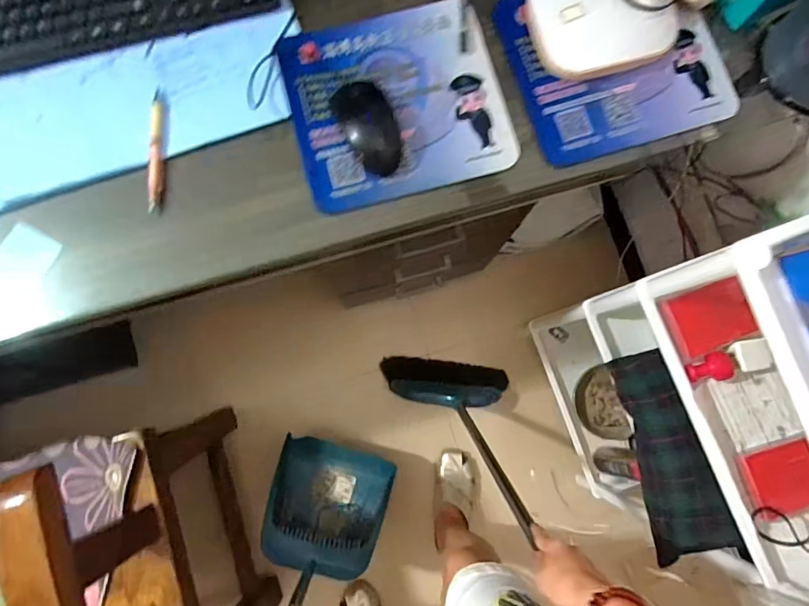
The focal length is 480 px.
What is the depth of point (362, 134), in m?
0.52
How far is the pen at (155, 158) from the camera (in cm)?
53.1
